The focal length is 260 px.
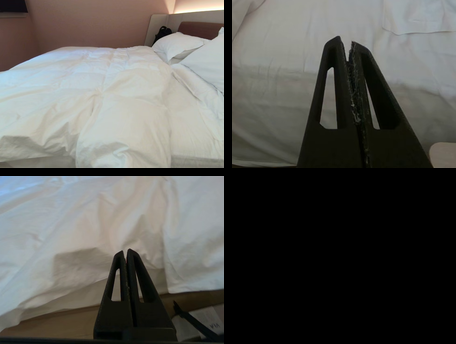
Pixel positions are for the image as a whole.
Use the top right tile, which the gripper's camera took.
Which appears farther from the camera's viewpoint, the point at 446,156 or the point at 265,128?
the point at 265,128

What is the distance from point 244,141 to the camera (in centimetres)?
43.5

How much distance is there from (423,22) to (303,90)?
199 millimetres

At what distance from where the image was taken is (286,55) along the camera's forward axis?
356 mm

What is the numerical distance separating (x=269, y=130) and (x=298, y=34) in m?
0.16

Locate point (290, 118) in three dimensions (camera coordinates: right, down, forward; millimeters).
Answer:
(-80, 51, 389)

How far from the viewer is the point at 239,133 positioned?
414 millimetres

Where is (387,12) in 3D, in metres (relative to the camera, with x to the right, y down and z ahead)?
(0.066, -0.109, 0.393)

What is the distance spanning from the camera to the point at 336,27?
0.37 m

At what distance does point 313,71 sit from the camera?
356 mm

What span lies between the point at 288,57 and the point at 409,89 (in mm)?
169

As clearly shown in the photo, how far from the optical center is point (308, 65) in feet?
1.16

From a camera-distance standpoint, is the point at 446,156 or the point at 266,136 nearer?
the point at 446,156

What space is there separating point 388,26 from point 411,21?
1.44 inches

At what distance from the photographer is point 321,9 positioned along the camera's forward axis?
0.40 m

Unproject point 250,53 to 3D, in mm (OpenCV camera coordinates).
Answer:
(-131, -42, 356)

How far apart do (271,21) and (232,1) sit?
61 millimetres

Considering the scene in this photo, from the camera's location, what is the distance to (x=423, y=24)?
14.85 inches

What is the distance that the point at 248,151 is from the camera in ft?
1.49
